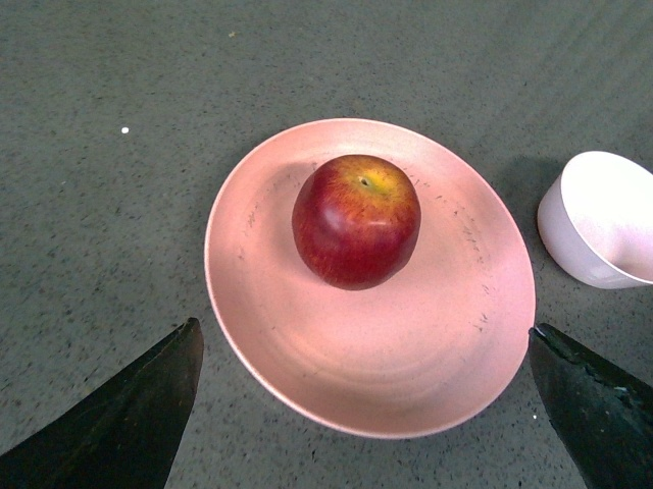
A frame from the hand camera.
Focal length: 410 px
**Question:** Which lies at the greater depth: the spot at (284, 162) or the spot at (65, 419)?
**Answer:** the spot at (284, 162)

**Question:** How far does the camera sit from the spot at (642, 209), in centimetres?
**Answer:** 34.4 cm

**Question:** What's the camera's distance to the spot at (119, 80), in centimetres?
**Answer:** 31.9 cm

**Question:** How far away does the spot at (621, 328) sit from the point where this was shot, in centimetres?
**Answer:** 31.3 cm

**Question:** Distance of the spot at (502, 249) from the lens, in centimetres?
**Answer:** 29.7 cm

